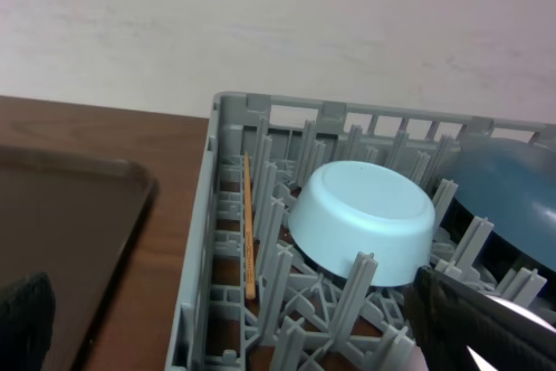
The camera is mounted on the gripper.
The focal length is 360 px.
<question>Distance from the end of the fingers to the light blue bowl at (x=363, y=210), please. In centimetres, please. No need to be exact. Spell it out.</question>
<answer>twenty centimetres</answer>
